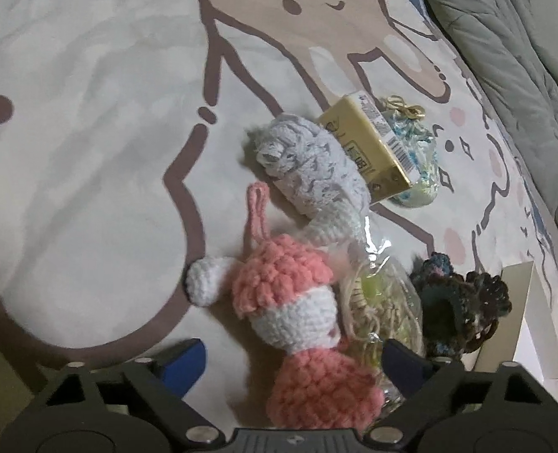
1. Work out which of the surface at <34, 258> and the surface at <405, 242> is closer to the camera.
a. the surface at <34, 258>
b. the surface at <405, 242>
a
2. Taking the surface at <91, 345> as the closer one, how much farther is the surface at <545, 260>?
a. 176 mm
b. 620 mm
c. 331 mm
c
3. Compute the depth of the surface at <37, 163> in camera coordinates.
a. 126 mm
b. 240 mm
a
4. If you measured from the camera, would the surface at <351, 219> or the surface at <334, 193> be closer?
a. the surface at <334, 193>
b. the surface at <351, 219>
b
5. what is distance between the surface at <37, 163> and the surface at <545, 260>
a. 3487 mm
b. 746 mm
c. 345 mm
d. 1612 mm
b
